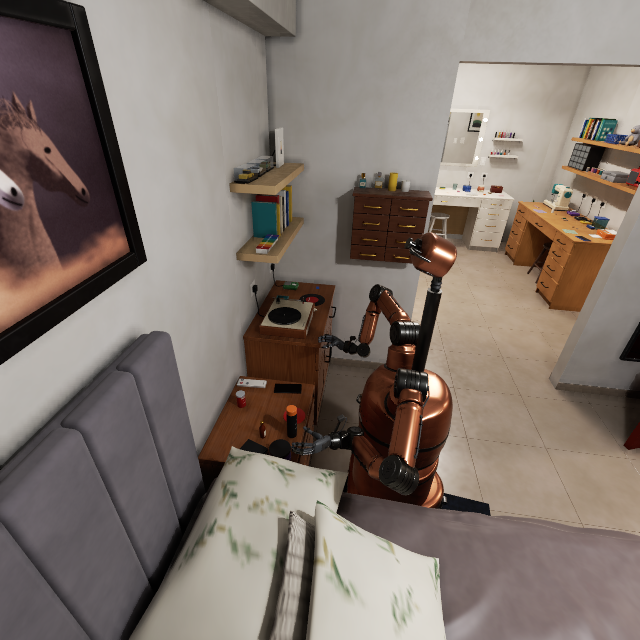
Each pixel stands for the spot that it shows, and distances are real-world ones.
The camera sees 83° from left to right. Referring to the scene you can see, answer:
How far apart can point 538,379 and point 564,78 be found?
4.330m

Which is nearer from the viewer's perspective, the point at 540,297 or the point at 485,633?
the point at 485,633

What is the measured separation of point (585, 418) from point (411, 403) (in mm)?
2161

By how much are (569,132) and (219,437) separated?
605.6 centimetres

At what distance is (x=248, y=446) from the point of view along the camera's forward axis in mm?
1630

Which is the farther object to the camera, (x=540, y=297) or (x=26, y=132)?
(x=540, y=297)

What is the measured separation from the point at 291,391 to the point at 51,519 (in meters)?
1.310

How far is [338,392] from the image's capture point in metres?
2.755

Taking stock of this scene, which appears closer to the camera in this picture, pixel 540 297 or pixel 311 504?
pixel 311 504

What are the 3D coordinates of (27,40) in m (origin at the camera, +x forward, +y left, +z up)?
(0.656, 0.532, 0.508)

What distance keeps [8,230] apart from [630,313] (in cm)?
324.0

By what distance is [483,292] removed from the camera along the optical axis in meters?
4.306

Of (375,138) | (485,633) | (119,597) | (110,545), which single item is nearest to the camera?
(110,545)

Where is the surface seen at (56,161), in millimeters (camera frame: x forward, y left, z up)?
(740, 541, 325)

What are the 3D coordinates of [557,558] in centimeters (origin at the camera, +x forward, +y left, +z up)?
(119.1, -78.4, -78.8)

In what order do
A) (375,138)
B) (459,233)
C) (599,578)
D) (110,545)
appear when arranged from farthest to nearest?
(459,233)
(375,138)
(599,578)
(110,545)

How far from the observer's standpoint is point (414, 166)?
219.0 cm

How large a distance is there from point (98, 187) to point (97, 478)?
67.8 cm

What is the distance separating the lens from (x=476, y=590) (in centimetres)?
110.4

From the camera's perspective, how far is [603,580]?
1139mm

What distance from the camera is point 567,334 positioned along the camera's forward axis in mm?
3556

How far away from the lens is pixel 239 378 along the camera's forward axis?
2.051 metres

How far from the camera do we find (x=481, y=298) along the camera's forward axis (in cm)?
417.0
